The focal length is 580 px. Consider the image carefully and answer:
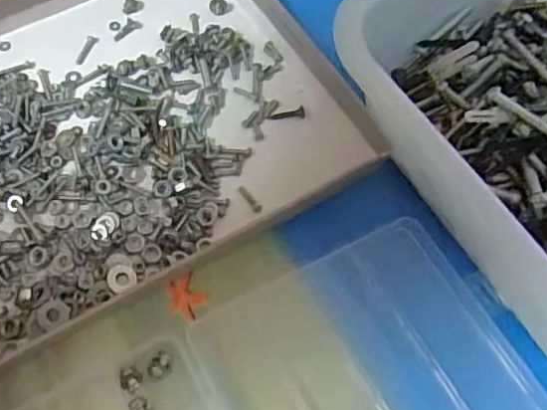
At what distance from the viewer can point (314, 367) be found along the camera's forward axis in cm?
28.3

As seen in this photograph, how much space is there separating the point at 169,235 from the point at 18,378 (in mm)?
95

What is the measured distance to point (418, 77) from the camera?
335 millimetres

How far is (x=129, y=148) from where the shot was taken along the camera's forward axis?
0.295 meters

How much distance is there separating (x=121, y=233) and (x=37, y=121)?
3.09 inches

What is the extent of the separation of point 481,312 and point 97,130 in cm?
20.9

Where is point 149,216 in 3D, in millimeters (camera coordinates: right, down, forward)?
(-64, 6, 290)

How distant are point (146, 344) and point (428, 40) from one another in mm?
218

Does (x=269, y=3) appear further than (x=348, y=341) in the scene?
Yes

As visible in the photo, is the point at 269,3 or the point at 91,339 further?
the point at 269,3

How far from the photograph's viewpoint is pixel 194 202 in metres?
0.294

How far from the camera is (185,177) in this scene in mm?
295

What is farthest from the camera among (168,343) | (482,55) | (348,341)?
(482,55)

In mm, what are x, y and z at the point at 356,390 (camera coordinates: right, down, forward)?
(36, 85, 286)

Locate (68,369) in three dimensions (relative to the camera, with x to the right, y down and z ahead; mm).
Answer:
(-94, 75, 257)

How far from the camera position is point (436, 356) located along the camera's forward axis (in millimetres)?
292

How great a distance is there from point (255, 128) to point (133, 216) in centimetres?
8.3

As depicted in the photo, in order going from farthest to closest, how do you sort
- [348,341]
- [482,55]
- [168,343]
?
[482,55], [348,341], [168,343]

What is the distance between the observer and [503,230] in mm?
272

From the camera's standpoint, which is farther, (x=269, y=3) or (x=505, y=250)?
(x=269, y=3)

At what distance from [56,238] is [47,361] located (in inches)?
2.28

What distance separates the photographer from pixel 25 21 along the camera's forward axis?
32.2cm

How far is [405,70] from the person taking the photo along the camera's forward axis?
13.14 inches
